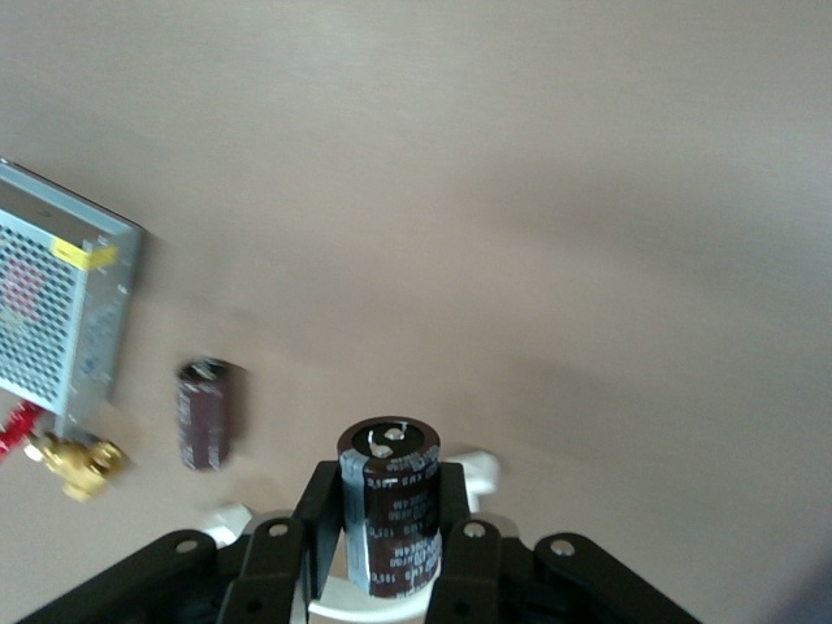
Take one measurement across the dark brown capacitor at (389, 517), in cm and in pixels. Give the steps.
Real size ≈ 5.2 cm
Endpoints: (388, 416), (391, 597)
Size in pixels = √((391 − 388)² + (597 − 416)²) = 181 px
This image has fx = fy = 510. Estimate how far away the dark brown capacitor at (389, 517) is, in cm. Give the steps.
Depth = focal length × real size ÷ size in pixels = 510 × 5.2 ÷ 181 = 14.7 cm
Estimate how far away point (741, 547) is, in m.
0.281
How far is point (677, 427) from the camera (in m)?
0.263
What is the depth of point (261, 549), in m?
0.109
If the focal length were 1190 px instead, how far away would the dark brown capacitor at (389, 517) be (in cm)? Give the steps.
Depth = focal length × real size ÷ size in pixels = 1190 × 5.2 ÷ 181 = 34.2 cm
